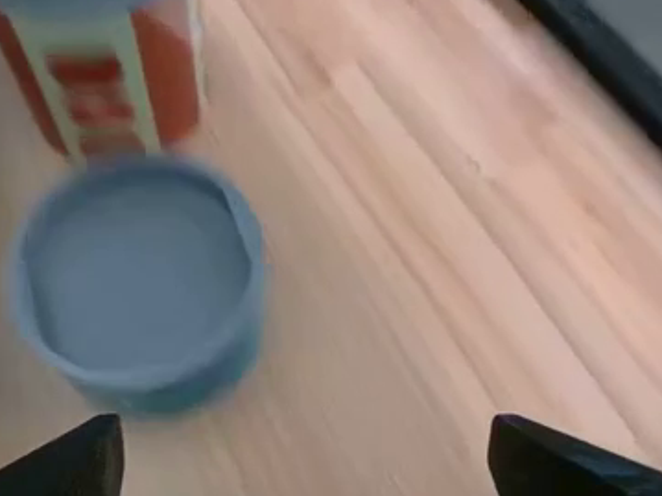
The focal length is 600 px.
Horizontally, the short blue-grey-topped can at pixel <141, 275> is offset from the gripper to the left.
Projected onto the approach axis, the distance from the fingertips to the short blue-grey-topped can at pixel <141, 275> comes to 4.8 centimeters.
